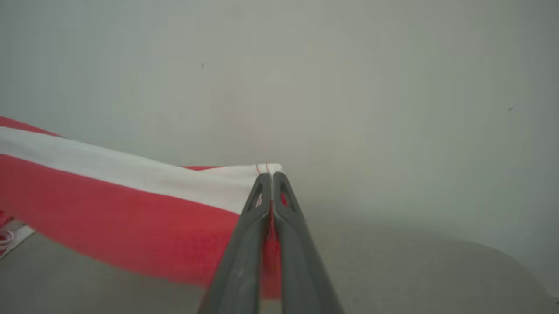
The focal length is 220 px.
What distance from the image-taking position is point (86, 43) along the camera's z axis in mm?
485

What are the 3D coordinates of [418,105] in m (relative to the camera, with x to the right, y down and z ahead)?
(0.238, -0.085, 0.360)

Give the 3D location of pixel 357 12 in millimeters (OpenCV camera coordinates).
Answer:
(121, -219, 323)

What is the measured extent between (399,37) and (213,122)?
38.8cm

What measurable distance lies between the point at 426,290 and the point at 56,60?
0.94 metres

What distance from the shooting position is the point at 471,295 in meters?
0.29

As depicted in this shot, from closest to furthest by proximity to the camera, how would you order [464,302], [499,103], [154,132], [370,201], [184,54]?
1. [464,302]
2. [499,103]
3. [184,54]
4. [370,201]
5. [154,132]

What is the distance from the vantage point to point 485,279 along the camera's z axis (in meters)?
0.31

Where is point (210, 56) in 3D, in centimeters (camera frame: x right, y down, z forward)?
(-13.1, -19.5, 41.8)

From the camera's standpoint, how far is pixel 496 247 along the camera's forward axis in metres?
0.45

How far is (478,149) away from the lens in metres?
0.36

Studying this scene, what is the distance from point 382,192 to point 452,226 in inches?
6.71

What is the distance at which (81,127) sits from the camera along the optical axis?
25.14 inches

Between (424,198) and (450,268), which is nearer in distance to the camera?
(450,268)

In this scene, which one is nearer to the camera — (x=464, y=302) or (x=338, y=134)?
(x=464, y=302)

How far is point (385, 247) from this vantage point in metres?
0.36

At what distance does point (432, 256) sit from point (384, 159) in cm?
18.2

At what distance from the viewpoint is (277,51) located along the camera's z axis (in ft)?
1.25

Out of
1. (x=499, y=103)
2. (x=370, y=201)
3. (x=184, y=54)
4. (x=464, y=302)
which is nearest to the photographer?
(x=464, y=302)

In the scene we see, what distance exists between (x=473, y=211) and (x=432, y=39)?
0.35m

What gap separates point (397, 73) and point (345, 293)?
34.3cm

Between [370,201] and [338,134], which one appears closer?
[338,134]

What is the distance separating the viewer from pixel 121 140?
2.004 ft
